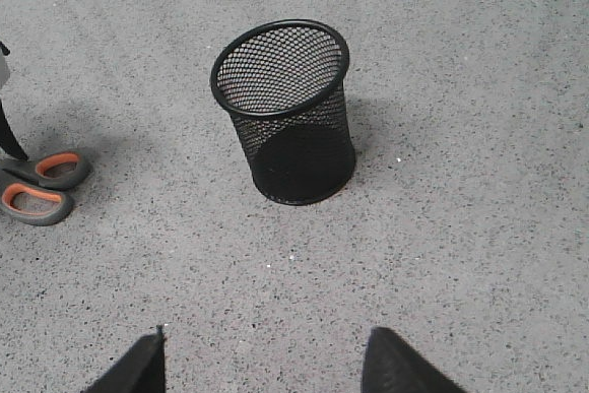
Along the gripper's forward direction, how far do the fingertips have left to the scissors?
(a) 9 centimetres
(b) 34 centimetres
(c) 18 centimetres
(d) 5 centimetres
b
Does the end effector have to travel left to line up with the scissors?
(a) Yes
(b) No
a
